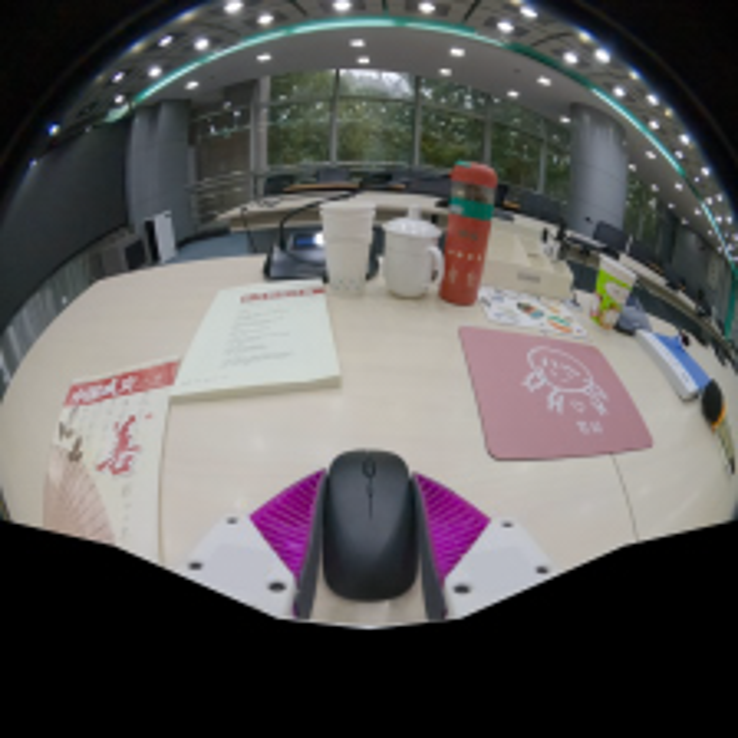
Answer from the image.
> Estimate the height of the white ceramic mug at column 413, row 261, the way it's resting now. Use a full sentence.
In this pose, the height of the white ceramic mug at column 413, row 261 is 11.5 cm.
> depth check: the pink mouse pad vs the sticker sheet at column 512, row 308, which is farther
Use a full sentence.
Of the pink mouse pad and the sticker sheet at column 512, row 308, the more distant from the viewpoint is the sticker sheet.
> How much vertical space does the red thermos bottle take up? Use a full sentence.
As it sits, the red thermos bottle is 21.2 cm tall.
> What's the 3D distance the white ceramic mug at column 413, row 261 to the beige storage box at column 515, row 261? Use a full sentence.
distance from the white ceramic mug at column 413, row 261 to the beige storage box at column 515, row 261 is roughly 26.8 cm
